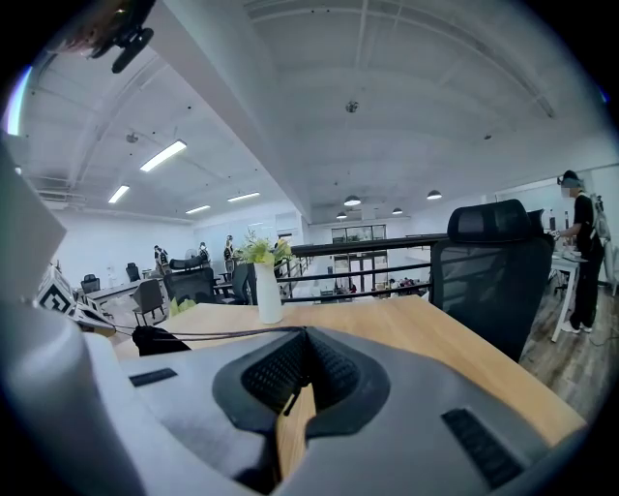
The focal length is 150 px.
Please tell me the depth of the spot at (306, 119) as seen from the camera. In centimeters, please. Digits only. 231.5
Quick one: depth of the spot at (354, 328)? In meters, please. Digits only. 0.432
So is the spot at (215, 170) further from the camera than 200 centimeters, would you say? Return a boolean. True
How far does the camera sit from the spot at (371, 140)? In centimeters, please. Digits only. 285.6
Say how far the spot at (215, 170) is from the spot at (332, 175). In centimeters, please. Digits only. 360.5
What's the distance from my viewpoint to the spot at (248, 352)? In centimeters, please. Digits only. 6.9
